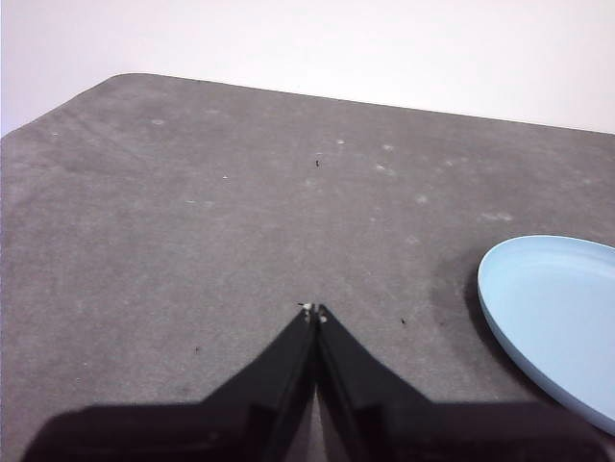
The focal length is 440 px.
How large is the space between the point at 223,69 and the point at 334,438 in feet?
2.408

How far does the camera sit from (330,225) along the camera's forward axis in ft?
1.330

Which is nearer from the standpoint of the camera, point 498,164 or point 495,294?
point 495,294

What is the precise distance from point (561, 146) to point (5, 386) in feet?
2.421

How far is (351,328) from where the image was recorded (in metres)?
0.298

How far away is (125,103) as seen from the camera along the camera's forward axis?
2.005 ft

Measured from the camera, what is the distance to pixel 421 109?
2.513ft

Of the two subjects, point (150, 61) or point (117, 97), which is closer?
point (117, 97)

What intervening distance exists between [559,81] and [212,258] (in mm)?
685

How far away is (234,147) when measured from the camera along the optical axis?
0.529 metres

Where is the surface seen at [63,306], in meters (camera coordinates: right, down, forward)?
(-0.162, 0.048, 0.282)

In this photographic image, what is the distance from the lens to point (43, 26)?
70.6cm

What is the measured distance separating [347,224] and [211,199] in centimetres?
13.2

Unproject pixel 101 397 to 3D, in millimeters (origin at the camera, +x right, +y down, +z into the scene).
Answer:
(-113, 88, 233)

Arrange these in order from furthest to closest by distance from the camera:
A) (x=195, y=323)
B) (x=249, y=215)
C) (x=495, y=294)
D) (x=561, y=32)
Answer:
(x=561, y=32)
(x=249, y=215)
(x=495, y=294)
(x=195, y=323)

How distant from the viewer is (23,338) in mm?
258

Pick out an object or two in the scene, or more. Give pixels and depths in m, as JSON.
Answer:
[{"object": "blue plate", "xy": [557, 308], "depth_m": 0.336}]

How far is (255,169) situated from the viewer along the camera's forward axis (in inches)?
19.08
